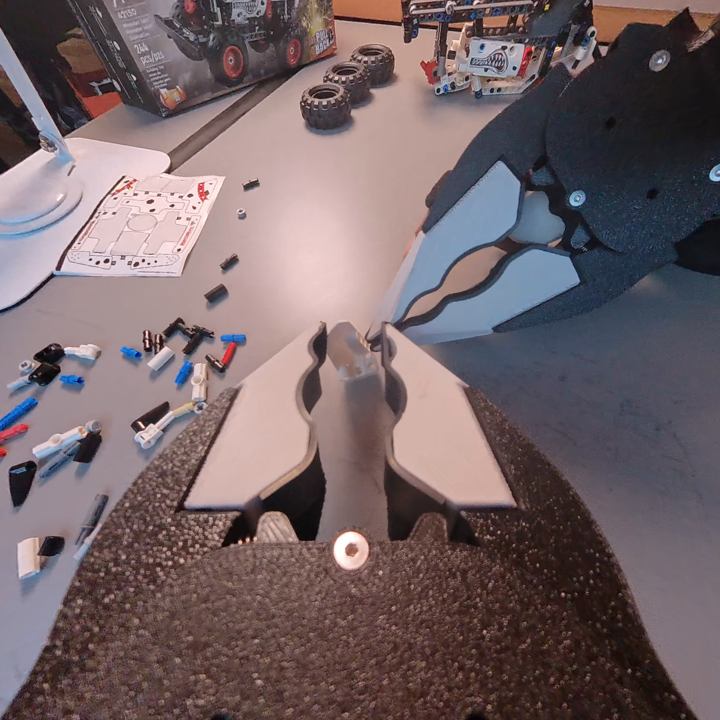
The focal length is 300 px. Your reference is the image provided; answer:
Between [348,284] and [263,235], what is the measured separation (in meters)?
0.095

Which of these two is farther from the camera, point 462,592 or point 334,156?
point 334,156

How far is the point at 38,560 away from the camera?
0.489 ft

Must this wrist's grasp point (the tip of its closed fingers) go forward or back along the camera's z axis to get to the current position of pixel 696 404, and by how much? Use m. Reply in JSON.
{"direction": "forward", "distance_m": 0.020}

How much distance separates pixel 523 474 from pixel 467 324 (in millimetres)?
94

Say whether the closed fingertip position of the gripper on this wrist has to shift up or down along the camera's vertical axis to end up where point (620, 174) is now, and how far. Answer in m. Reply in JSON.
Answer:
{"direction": "up", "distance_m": 0.056}

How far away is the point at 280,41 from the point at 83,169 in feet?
0.941

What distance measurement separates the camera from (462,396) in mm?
92

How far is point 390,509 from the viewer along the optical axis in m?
0.155

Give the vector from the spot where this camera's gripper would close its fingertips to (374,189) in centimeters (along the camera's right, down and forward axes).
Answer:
(1.4, -14.6, 13.1)

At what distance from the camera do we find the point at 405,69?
15.86 inches

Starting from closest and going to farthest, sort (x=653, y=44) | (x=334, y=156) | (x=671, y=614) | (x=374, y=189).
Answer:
(x=653, y=44)
(x=671, y=614)
(x=374, y=189)
(x=334, y=156)

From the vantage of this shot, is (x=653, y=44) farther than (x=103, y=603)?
Yes

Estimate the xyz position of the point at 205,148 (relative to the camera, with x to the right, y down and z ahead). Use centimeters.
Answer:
(-17.0, -23.3, 33.2)

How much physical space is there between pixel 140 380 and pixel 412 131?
1.164 feet

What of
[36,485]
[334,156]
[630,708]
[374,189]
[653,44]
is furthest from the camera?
[334,156]

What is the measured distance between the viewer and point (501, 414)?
0.282 ft

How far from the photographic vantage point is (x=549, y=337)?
19.9 cm

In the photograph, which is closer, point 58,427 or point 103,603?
point 103,603

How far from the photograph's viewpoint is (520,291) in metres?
0.140

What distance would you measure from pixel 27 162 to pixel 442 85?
0.465m

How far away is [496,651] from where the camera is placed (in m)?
0.042

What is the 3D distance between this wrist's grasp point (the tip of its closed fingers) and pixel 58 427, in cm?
19.6

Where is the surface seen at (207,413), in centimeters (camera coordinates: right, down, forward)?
(-4.3, 1.5, 8.6)

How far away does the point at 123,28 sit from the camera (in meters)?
0.304

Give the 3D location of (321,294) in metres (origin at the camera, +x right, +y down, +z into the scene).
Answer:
(-0.029, -0.049, 0.226)

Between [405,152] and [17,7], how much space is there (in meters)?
1.974
